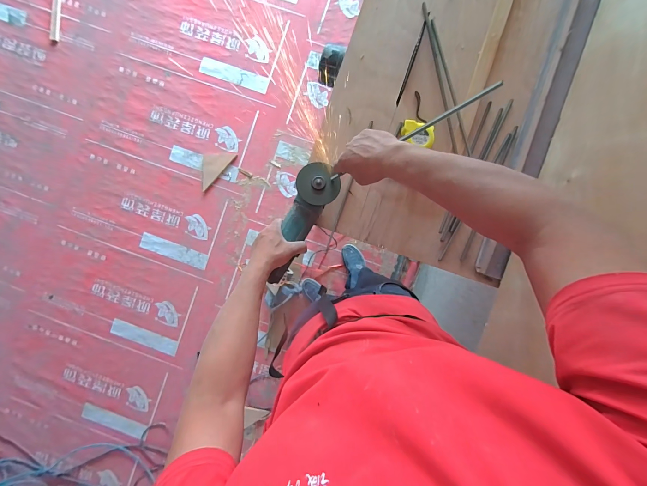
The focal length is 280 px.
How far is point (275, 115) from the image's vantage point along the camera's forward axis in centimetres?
147.1

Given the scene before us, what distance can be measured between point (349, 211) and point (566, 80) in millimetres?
570

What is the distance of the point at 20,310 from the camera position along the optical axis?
1608mm

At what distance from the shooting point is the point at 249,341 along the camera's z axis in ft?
1.419

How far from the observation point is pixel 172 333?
1557mm

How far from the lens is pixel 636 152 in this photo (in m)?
0.476

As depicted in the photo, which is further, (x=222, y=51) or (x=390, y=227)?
(x=222, y=51)

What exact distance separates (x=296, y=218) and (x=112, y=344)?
1.645m

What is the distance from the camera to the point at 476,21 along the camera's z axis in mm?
630

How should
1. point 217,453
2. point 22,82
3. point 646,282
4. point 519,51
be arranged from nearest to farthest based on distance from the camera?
point 646,282 → point 217,453 → point 519,51 → point 22,82

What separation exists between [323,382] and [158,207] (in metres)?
1.569

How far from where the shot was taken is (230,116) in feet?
4.933

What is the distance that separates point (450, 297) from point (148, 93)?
1.796 metres

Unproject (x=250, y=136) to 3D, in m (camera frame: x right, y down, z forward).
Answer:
(-0.391, -0.574, 1.494)

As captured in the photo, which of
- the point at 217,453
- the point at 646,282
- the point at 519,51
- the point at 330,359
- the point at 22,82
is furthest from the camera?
the point at 22,82

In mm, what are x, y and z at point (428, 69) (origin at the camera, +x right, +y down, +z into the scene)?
(242, -401, 641)

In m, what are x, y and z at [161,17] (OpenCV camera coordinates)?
(-0.854, -1.187, 1.463)

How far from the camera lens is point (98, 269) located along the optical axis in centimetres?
159.3

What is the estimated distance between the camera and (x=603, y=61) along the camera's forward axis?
1.841ft

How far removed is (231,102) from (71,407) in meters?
1.959

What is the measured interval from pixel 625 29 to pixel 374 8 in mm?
496

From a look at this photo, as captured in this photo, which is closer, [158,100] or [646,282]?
[646,282]
